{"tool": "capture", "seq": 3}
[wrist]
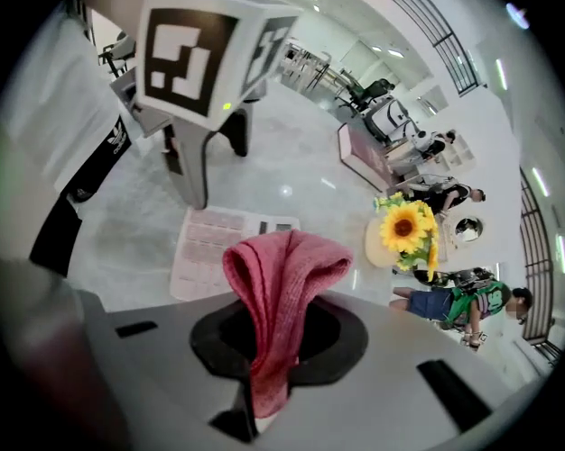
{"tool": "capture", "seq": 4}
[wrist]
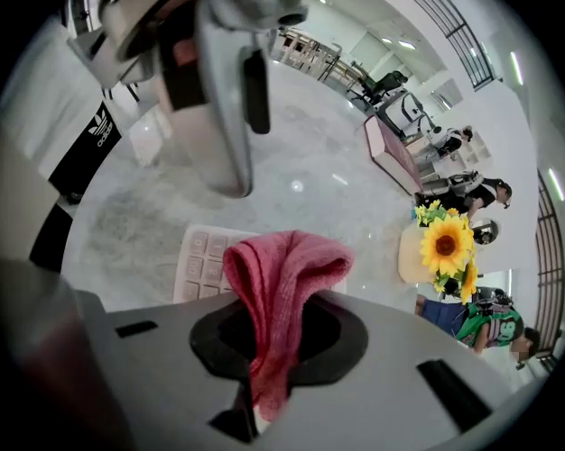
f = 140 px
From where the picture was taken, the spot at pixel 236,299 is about 8.0 cm away.
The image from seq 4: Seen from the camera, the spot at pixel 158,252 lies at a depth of 10.4 cm.
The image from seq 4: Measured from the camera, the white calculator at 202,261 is 10.6 cm away.
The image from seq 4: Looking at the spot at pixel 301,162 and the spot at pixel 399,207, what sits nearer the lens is the spot at pixel 301,162.
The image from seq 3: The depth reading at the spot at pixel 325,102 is 219.7 cm.
